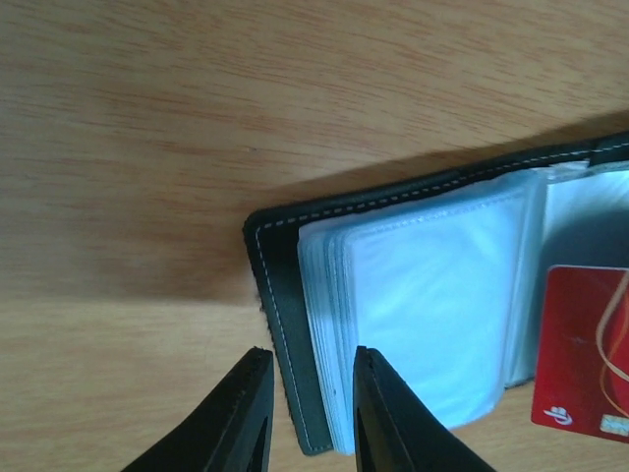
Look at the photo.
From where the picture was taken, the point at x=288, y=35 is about 8.2cm away.
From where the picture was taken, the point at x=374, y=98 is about 9.3cm away.
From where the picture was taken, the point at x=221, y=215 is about 9.7cm away.
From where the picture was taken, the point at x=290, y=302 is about 11.0cm away.
